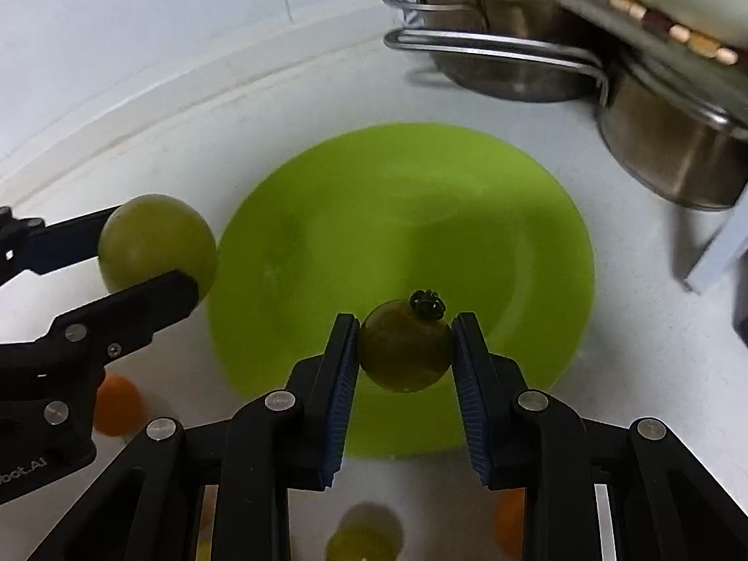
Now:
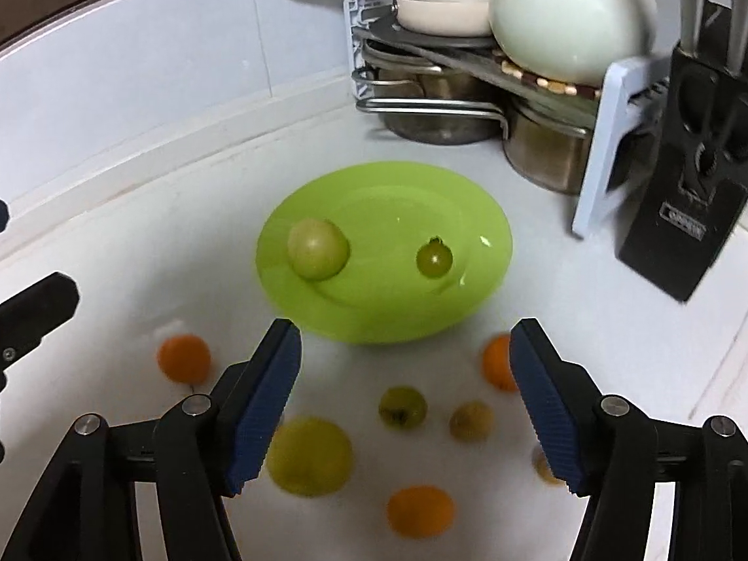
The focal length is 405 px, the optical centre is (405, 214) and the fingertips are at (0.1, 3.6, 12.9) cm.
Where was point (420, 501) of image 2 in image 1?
out of view
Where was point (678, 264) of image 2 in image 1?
out of view
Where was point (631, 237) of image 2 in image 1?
out of view
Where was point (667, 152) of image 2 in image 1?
out of view
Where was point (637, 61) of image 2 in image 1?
out of view
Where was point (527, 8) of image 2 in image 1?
out of view
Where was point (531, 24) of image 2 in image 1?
out of view
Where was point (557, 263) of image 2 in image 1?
[653, 324]
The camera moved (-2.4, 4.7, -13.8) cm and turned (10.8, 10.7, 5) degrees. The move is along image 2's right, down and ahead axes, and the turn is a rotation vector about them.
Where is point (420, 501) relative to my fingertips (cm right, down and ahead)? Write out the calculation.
Same point in image 1: out of view, so can't triangulate
Depth by eye ≈ 17.3 cm
Right of the camera ≈ 0.8 cm
Down from the camera ≈ 15.0 cm
From the fingertips = (right, down, depth) − fingertips = (0.8, 15.0, 17.3) − (0.1, 3.6, 12.9) = (0.7, 11.4, 4.4) cm
Between the fingers? no
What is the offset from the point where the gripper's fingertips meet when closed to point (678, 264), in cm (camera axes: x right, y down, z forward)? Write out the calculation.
Same point in image 1: out of view, so can't triangulate
Depth by eye ≈ 27.7 cm
Right of the camera ≈ 22.6 cm
Down from the camera ≈ 4.1 cm
From the fingertips = (right, down, depth) − fingertips = (22.6, 4.1, 27.7) − (0.1, 3.6, 12.9) = (22.5, 0.5, 14.8) cm
Between the fingers? no
